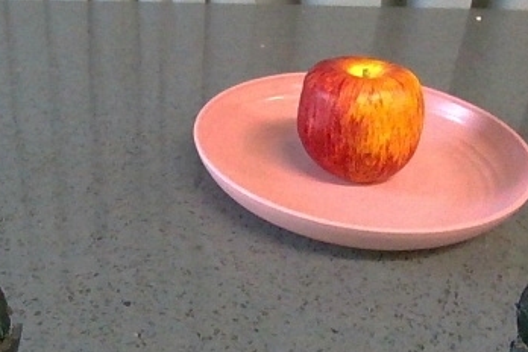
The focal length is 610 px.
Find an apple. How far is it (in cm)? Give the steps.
Pixel: (361, 119)
Endpoints: (298, 119), (424, 119)
Apparent span = 424 − 298 = 126 px
Real span ≈ 6.9 cm
Depth = focal length × real span ÷ apparent span = 610 × 6.9 ÷ 126 = 33.4 cm
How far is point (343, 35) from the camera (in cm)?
62.2
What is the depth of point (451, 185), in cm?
35.0
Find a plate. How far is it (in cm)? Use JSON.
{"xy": [245, 149], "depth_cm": 37.9}
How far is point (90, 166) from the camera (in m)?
0.376
